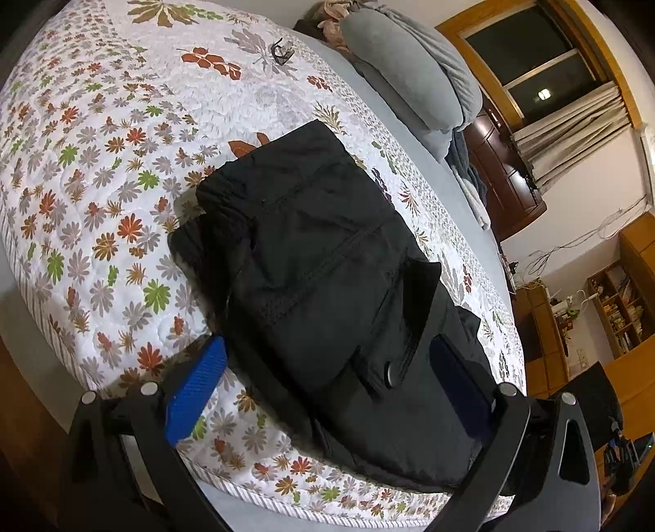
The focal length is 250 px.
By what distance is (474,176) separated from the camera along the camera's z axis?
1282 millimetres

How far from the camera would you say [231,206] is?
104mm

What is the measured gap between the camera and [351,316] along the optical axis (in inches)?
5.15

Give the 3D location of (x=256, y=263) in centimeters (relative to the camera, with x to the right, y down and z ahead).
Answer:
(-3.1, -0.3, 10.4)

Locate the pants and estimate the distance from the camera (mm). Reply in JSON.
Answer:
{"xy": [328, 262], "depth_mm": 132}

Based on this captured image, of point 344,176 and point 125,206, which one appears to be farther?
point 344,176

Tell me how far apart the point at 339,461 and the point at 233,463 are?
6.1 cm

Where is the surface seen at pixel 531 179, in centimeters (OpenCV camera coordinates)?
(163.8, -72.9, 145.8)

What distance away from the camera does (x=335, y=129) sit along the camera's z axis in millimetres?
368

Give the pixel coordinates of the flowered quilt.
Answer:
[102, 172]

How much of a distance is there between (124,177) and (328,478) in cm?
21.2

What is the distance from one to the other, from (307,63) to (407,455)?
68.4 cm

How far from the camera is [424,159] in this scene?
0.853 meters

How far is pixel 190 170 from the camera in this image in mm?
129

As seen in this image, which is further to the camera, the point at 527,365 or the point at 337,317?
the point at 527,365

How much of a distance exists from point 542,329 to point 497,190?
1270 millimetres

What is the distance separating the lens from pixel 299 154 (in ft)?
0.491

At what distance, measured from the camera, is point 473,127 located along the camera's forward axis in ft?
4.677

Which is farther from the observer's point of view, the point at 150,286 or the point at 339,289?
the point at 339,289
